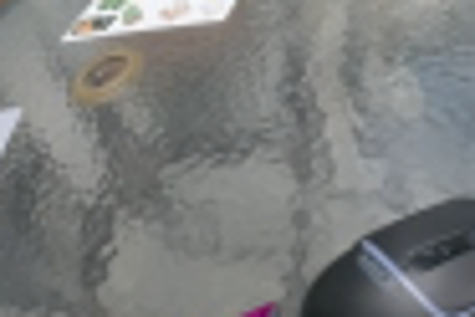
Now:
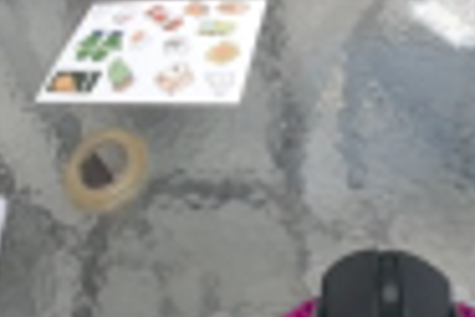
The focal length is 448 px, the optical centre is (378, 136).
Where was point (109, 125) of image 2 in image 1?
[117, 48]
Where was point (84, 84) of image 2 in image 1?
[100, 26]
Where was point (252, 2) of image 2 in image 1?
out of view
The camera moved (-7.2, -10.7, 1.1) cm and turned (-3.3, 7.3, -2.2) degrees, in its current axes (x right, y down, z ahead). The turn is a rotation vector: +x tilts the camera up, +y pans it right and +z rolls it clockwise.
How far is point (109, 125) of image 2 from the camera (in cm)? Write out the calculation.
In image 1: (117, 48)
Lens distortion: too large to triangulate
Depth by eye ≈ 32.3 cm
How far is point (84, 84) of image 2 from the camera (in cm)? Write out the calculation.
In image 1: (100, 26)
Lens distortion: too large to triangulate
Depth by eye ≈ 35.0 cm
